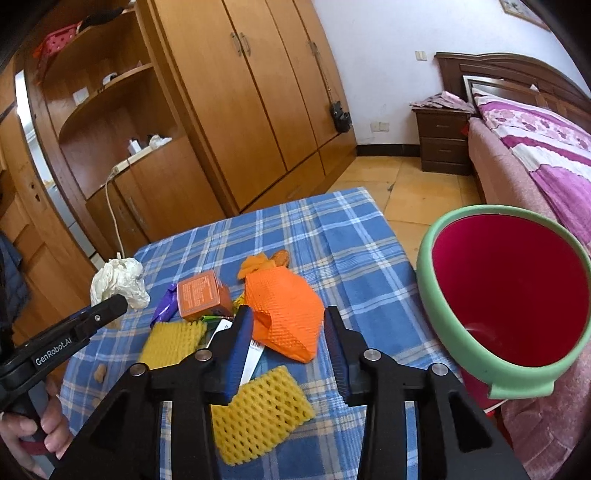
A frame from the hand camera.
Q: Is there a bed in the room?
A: Yes, there is a bed on the right side of the room.
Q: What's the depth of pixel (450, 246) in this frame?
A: By my estimate, pixel (450, 246) is 9.6in from the camera.
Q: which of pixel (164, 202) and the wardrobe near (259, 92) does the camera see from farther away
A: Out of pixel (164, 202) and the wardrobe near (259, 92), the one further from the camera is the wardrobe near (259, 92).
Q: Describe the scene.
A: A black gripper is held over a surface covered with a checked cloth, where yellow and orange textured pieces and a small box are piled together. A round bin stands to the right. Behind are wooden cupboards, a nightstand and a bed with patterned bedding.
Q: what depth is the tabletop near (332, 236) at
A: The distance from the camera to the tabletop near (332, 236) comes out to 12.3in.
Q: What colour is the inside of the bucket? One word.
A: Red
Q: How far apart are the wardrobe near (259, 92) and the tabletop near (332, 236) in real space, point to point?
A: The 3D distance between the wardrobe near (259, 92) and the tabletop near (332, 236) comes to 39.1in.
